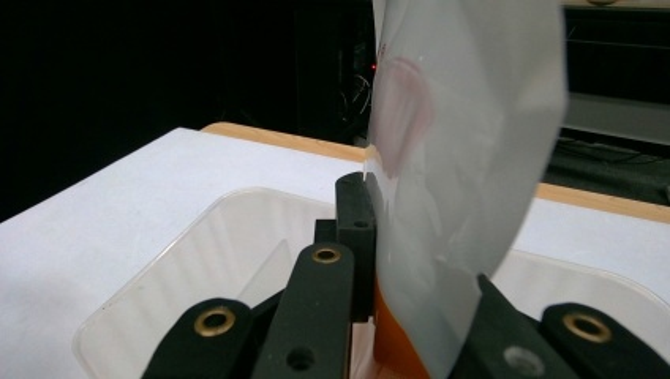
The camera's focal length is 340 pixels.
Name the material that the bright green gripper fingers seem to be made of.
The gripper fingers aren't bright green; they are black or very dark, and their material isn't certain.
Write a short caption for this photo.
Gripper holding a packet over a tray
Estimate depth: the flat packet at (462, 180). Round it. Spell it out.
Six centimetres
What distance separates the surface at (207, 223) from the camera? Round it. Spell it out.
Twenty-one centimetres
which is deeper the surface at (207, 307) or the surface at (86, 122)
The surface at (86, 122)
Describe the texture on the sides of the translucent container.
Ridged, with parallel ribs
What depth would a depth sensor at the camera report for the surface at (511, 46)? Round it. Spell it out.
Five centimetres
